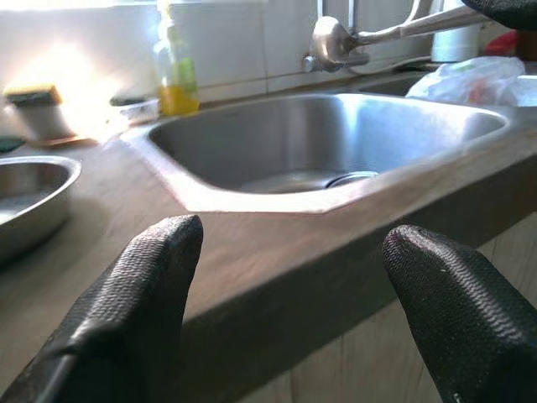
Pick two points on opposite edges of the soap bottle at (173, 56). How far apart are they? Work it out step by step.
Real size ≈ 5.9 cm
Edge pixels: (155, 59), (189, 55)
Size in pixels = sqrt((189 - 155)^2 + (59 - 55)^2) = 34 px
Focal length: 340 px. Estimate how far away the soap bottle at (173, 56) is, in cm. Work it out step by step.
Distance = focal length * real size / size in pixels = 340 * 5.9 / 34 = 59.0 cm
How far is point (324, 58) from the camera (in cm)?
69.2
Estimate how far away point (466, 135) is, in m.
0.512
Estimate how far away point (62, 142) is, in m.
0.507
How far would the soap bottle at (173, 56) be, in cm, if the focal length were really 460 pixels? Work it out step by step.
Distance = focal length * real size / size in pixels = 460 * 5.9 / 34 = 79.8 cm
